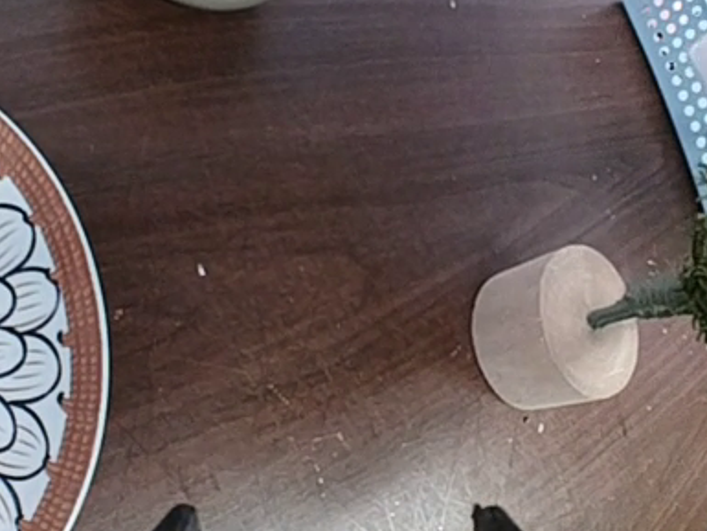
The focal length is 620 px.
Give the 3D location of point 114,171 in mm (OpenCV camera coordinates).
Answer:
(-97, -37, 236)

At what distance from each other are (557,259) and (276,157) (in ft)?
0.458

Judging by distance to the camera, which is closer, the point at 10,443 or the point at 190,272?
the point at 10,443

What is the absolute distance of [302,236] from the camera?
27.3cm

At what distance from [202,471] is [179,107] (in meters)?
0.154

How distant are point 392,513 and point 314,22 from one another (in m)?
0.247

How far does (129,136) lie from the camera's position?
0.243 m

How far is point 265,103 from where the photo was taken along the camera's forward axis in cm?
28.2

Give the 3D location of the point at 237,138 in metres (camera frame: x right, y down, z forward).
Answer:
(-0.052, -0.057, 0.269)

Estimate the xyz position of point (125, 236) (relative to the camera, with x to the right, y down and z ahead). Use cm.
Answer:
(-9.0, -1.1, 23.2)

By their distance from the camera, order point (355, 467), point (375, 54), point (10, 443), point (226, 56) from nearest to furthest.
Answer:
point (10, 443), point (355, 467), point (226, 56), point (375, 54)

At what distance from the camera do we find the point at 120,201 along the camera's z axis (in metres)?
0.235

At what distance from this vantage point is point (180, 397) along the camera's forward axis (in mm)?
227

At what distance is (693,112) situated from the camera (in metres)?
0.468

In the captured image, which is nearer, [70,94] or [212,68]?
[70,94]

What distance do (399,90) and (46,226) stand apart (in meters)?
0.207

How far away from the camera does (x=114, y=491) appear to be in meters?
0.205

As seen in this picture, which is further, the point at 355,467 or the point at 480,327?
the point at 480,327

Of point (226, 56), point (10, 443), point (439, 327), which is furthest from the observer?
point (439, 327)

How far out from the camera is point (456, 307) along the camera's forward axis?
1.007ft

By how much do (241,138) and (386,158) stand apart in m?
0.078

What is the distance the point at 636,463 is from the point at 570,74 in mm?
277

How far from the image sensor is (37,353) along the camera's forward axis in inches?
7.34
